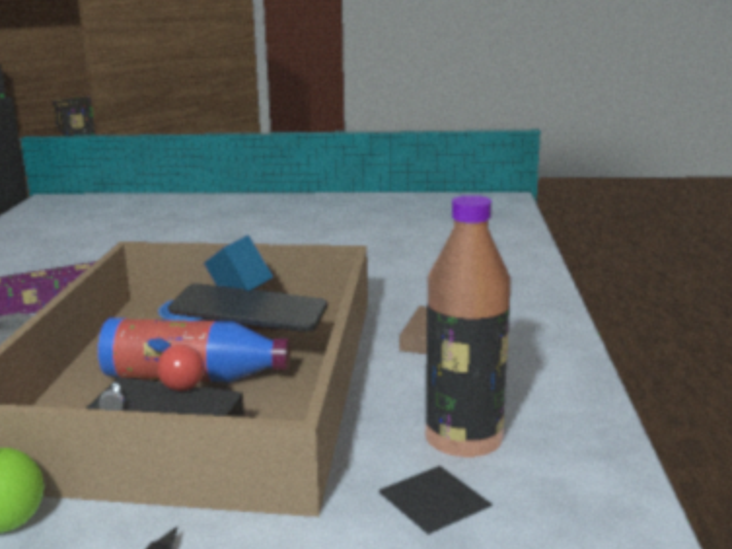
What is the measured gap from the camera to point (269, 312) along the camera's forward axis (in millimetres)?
806

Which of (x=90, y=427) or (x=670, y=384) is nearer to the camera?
(x=90, y=427)

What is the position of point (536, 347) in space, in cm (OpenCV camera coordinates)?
(17.4, 7.5, 87.1)

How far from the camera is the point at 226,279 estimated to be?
2.877 ft

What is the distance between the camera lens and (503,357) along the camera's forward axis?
66.3 cm

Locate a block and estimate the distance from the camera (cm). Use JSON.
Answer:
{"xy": [238, 265], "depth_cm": 85.5}

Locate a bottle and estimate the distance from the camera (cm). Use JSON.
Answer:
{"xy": [468, 335], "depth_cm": 64.2}

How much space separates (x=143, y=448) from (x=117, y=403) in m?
0.073

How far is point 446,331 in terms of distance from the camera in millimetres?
648

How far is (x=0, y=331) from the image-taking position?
0.868 m

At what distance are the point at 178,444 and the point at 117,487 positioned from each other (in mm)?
66

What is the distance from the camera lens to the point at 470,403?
2.176 ft

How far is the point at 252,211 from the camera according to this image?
4.452ft

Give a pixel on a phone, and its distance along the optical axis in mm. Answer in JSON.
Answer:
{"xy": [250, 306], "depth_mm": 816}

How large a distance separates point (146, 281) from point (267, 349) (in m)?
0.277

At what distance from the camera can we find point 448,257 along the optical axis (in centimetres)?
64.0

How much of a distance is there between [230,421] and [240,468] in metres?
0.037

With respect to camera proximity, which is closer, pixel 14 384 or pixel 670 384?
pixel 14 384

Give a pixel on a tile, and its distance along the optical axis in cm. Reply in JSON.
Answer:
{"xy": [435, 499], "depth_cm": 62.3}

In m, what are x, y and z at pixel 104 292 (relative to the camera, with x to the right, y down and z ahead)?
(-0.296, 0.021, 0.912)
